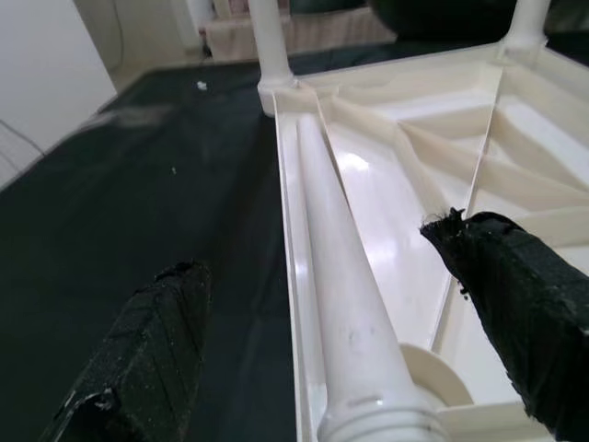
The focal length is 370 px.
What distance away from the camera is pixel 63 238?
313 mm

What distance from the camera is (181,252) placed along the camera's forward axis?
29.6cm

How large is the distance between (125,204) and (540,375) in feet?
1.160

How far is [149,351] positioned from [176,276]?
0.024 meters

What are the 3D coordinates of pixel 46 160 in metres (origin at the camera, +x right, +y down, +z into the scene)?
(-0.275, -0.062, 0.412)

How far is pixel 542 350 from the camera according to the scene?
0.066 meters

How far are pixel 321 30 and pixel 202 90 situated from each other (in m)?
0.417

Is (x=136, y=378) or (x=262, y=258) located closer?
(x=136, y=378)

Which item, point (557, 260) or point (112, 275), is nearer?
point (557, 260)

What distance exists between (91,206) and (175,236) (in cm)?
10.0

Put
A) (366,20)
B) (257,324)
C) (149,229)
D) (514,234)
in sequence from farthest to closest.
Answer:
(366,20), (149,229), (257,324), (514,234)

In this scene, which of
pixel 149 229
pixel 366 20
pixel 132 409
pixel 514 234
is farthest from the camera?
pixel 366 20

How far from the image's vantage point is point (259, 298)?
0.242m

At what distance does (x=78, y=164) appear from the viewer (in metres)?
0.407

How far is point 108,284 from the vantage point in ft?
0.903

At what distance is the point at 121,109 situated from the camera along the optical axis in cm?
52.7

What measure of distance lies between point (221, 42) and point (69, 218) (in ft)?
2.622

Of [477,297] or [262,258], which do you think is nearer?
[477,297]

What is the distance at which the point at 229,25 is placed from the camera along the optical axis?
0.963 metres

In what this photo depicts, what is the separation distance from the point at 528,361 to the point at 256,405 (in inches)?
5.71

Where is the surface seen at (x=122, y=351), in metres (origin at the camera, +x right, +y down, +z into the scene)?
(-0.030, 0.023, 0.064)

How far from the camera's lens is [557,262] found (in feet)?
0.240

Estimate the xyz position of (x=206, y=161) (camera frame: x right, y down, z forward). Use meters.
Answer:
(-0.098, -0.061, 0.414)
